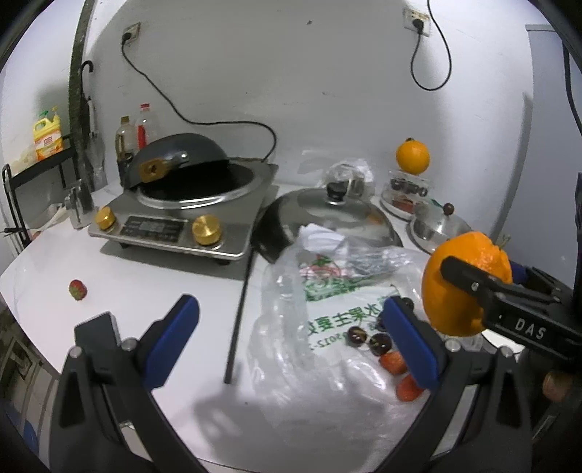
Give me the depth of the spot at pixel (366, 146). A rough figure will do. Spell it out.

Sixty-two centimetres

Say the depth of the spot at pixel (290, 207). A rough figure will do. Spell it out.

Forty-two centimetres

Looking at this photo, what's the depth of the spot at pixel (347, 369)? A rough figure will do. Spell it out.

Twenty-two centimetres

Compute the depth of the spot at pixel (313, 65) in camera coordinates. A rough figure will do. Spell it out.

Fifty centimetres

